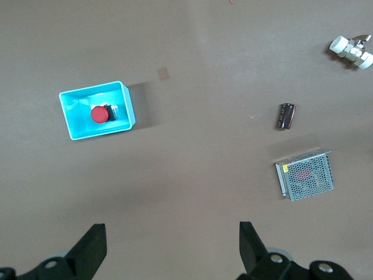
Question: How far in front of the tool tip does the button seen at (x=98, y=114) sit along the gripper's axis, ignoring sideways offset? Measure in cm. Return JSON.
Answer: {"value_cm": 33.7}

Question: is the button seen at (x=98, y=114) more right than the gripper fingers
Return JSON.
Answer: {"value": false}

